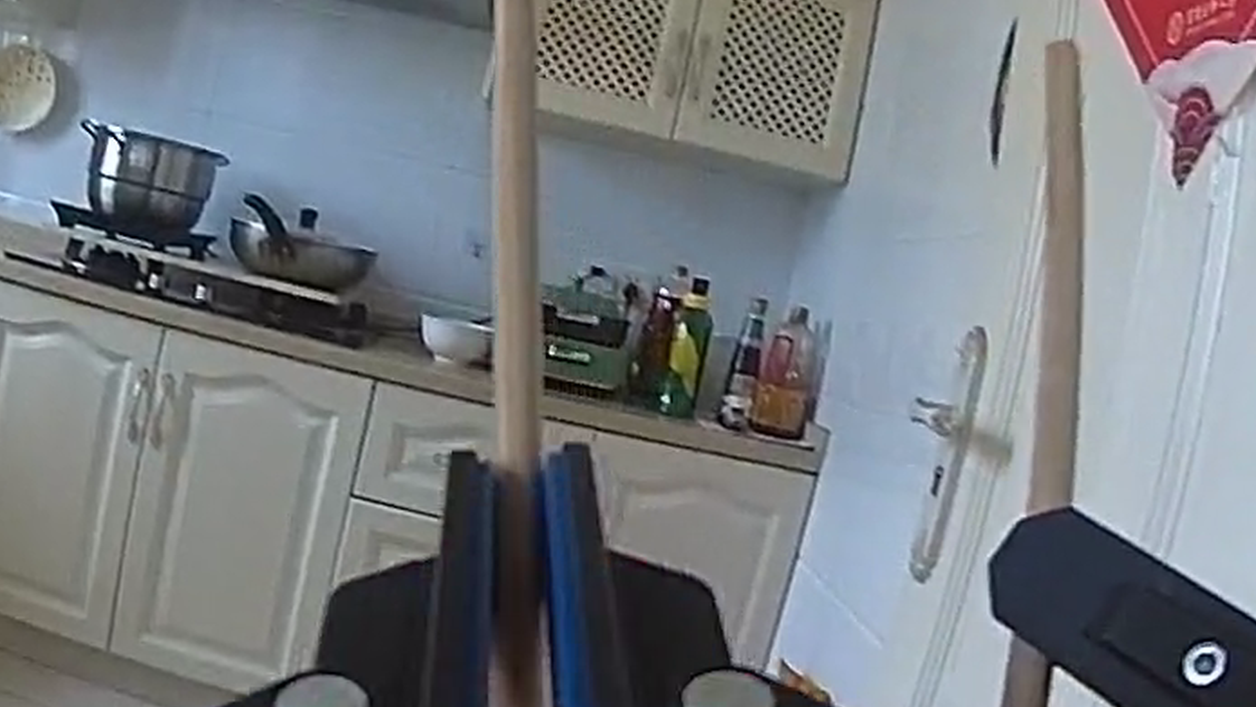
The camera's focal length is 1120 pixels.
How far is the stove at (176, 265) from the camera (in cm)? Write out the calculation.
Real span ≈ 65.5 cm
Endpoints: (67, 237), (369, 317)
Span in the image = √((369 − 67)² + (317 − 237)²) = 312 px
Depth = focal length × real span ÷ span in the image = 1120 × 65.5 ÷ 312 = 235.1 cm
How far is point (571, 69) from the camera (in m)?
2.271
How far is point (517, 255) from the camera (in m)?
0.144
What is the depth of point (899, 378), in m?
1.639
